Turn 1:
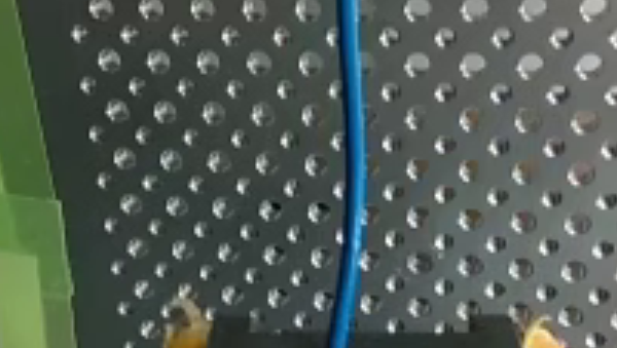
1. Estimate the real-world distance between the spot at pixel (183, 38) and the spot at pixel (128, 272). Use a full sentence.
Taking depth into account, the spot at pixel (183, 38) and the spot at pixel (128, 272) are 10.7 centimeters apart.
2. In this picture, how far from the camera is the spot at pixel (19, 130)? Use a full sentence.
The camera is separated from the spot at pixel (19, 130) by 38.7 centimeters.
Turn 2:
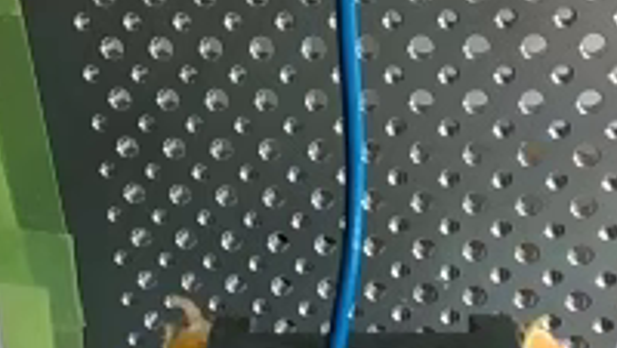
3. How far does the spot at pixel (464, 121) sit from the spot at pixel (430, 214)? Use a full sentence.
Between the spot at pixel (430, 214) and the spot at pixel (464, 121), the distance is 4.0 centimeters.
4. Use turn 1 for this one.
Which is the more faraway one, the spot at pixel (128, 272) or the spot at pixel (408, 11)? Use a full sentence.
Of the two, the spot at pixel (128, 272) and the spot at pixel (408, 11), the farther is the spot at pixel (128, 272).
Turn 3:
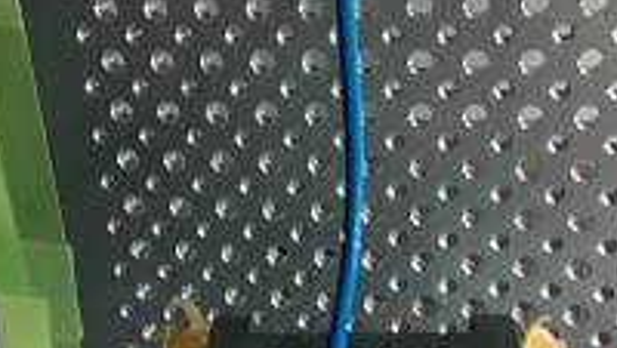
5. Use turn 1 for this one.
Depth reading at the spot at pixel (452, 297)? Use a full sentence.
The spot at pixel (452, 297) appears at a camera distance of 36.9 centimeters.
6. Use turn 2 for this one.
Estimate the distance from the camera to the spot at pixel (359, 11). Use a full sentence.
The estimated depth of the spot at pixel (359, 11) from the camera is 33.8 centimeters.
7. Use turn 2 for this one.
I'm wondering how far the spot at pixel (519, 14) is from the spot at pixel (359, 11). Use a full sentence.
In the real scene, the spot at pixel (359, 11) and the spot at pixel (519, 14) are separated by 5.7 centimeters, point to point.
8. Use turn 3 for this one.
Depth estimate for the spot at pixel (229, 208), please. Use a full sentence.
The z-distance from the camera to the spot at pixel (229, 208) is 38.1 centimeters.
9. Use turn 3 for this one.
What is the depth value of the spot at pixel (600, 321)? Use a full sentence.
The range from the camera to the spot at pixel (600, 321) is 35.7 centimeters.
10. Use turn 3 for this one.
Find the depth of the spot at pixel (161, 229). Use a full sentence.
The spot at pixel (161, 229) sits 39.1 centimeters from the camera.
